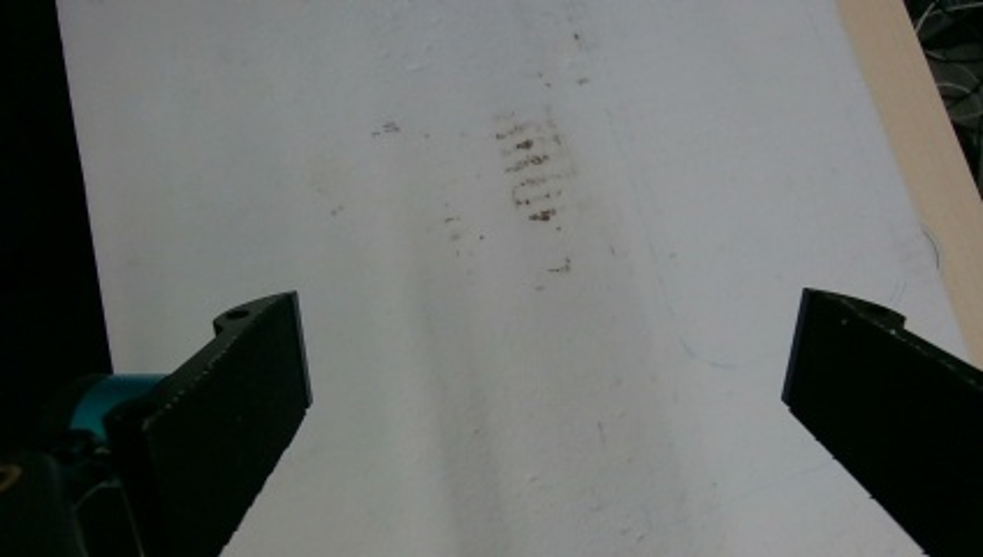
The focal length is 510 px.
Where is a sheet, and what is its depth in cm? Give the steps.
Location: (464, 288)
Edge pixels: (100, 278), (940, 278)
Span in pixels = 940 - 100 = 840 px
Real span ≈ 51.7 cm
Distance = focal length · real span / span in pixels = 510 · 51.7 / 840 = 31.4 cm
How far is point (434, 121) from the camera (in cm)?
30.0
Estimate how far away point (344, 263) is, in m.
0.280
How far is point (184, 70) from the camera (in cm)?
27.9
